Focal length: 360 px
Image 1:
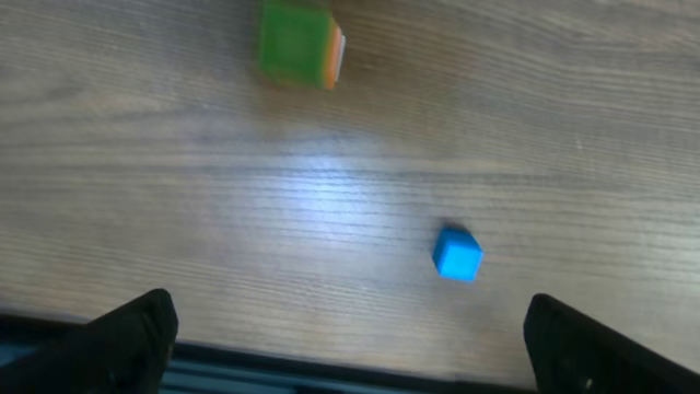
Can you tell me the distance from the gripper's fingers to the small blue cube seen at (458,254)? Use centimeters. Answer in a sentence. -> Measured from the fingertips, the small blue cube seen at (458,254) is 16.9 centimeters away.
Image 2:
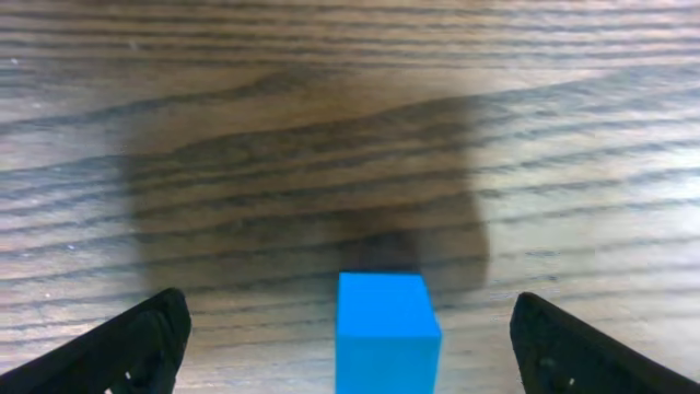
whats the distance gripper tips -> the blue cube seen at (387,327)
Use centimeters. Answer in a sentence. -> The blue cube seen at (387,327) sits 1.5 centimeters from the gripper's fingertips.
